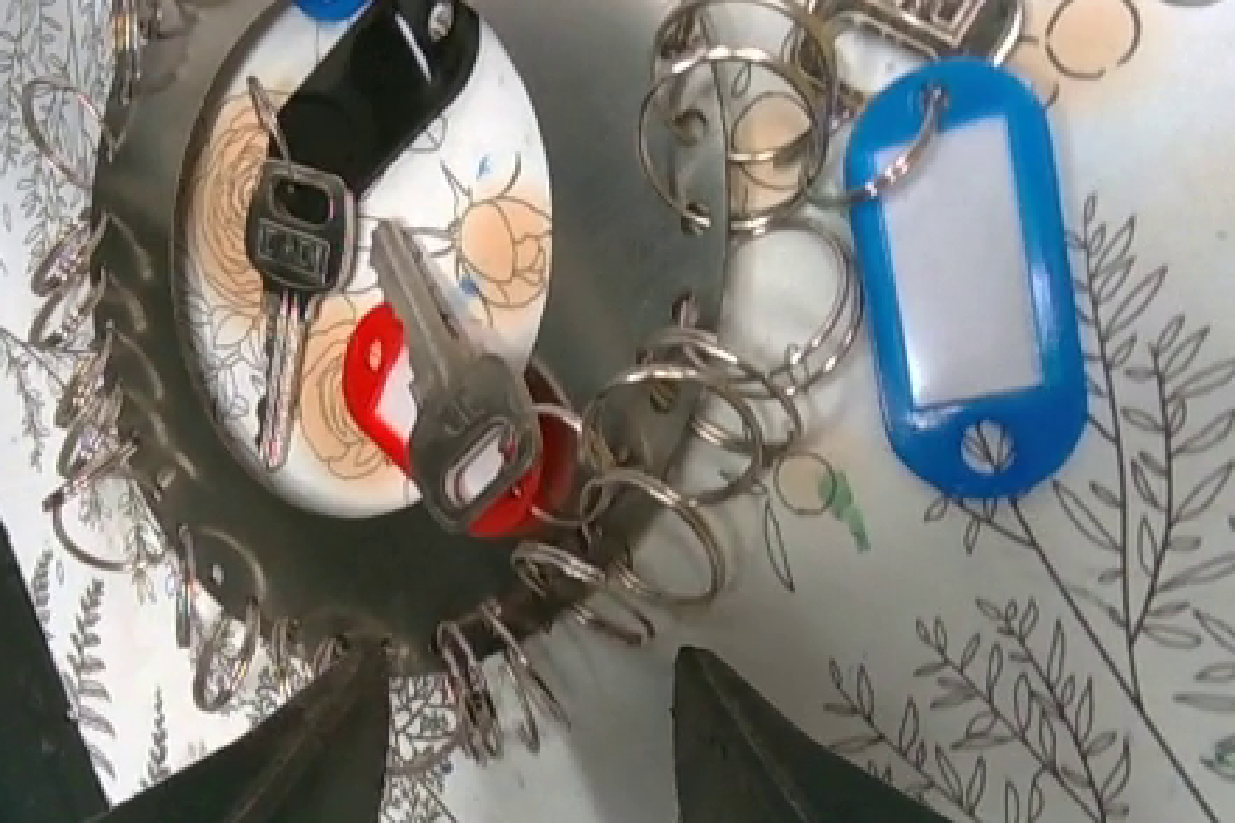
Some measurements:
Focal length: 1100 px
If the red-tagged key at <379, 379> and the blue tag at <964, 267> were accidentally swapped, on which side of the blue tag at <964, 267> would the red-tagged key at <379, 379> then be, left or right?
right
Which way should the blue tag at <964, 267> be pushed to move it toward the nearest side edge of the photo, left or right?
right
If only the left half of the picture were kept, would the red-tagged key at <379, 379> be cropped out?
no
